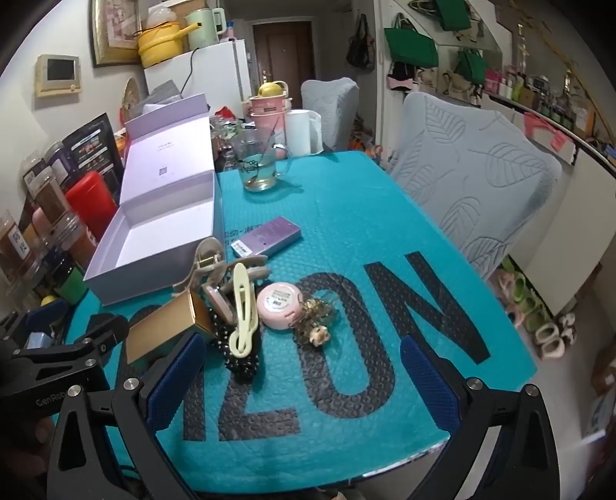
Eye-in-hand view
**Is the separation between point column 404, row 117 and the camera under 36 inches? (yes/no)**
yes

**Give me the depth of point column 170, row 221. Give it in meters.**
0.400

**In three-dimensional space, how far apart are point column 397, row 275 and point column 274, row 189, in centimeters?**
29.1

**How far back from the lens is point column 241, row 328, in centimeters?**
21.6

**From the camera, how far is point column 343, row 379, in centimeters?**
19.2

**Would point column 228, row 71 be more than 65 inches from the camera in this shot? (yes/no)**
no

